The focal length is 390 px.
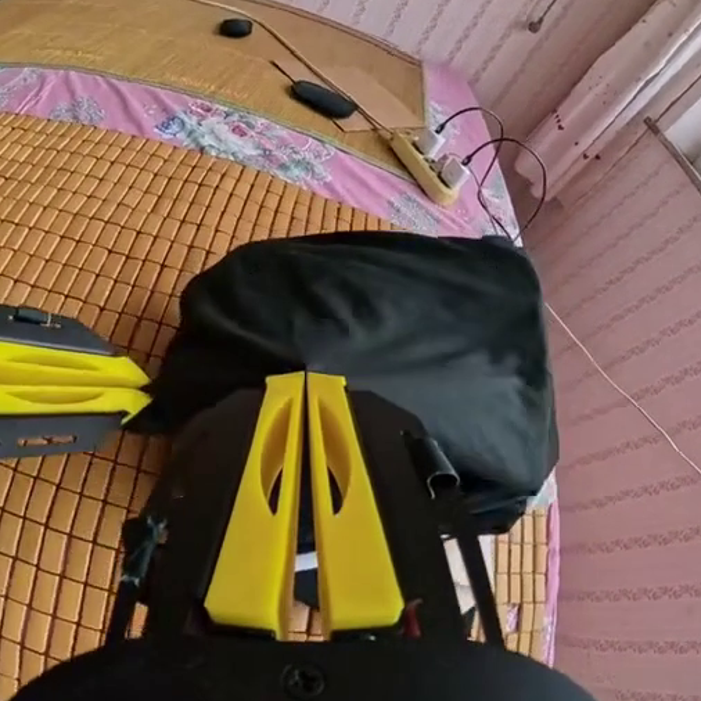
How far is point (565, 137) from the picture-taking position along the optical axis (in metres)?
1.381

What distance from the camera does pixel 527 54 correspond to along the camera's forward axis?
1.295 metres

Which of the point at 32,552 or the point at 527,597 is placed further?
the point at 527,597

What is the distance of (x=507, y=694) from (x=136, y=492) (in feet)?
1.369

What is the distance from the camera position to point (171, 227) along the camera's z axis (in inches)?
20.67

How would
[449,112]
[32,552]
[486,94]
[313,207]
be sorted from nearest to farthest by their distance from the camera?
1. [32,552]
2. [313,207]
3. [449,112]
4. [486,94]

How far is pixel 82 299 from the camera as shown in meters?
0.425

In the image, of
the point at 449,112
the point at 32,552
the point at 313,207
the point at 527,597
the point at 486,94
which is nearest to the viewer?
the point at 32,552

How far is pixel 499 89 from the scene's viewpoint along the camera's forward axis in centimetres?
145.8

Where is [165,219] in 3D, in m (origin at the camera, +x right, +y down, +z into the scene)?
(-0.272, -0.201, 0.530)

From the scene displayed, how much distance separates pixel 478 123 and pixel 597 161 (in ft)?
2.075

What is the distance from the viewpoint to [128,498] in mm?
351

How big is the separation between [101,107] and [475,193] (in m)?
0.862

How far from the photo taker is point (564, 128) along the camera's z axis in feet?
4.449

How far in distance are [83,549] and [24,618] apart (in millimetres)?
106

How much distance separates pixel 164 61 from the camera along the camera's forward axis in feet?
2.375

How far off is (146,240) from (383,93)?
85.9 cm

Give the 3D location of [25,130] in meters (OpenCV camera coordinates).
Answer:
(-0.578, -0.421, 0.498)

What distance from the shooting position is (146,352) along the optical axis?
43.2 centimetres

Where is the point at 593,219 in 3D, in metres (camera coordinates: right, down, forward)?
(1.013, -0.550, 1.422)

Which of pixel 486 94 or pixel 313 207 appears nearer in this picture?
pixel 313 207

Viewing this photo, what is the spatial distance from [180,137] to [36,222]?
0.308 metres
